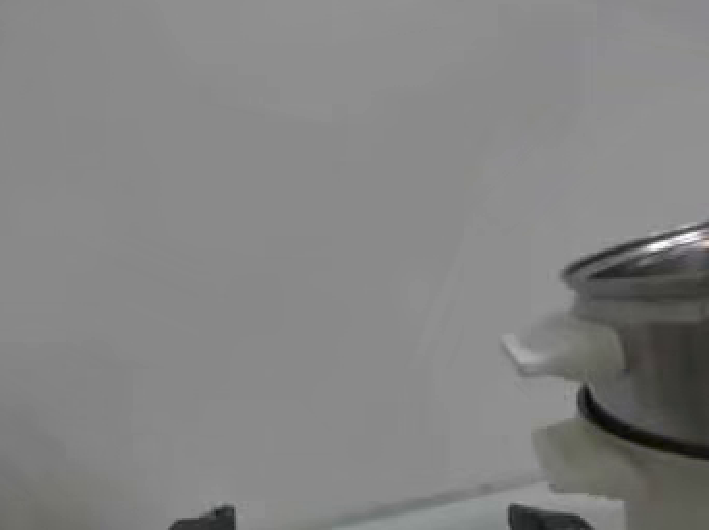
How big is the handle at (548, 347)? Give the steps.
Real size ≈ 5.5 cm
Edges: (504, 347), (620, 347)
Apparent size = 620 - 504 = 116 px
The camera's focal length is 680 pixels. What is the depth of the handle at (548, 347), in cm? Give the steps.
Depth = focal length * real size / apparent size = 680 * 5.5 / 116 = 32.2 cm
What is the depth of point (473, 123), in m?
0.608
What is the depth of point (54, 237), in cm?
64.9
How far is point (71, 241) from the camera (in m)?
0.649
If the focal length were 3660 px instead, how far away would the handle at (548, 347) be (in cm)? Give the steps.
Depth = focal length * real size / apparent size = 3660 * 5.5 / 116 = 173.5 cm
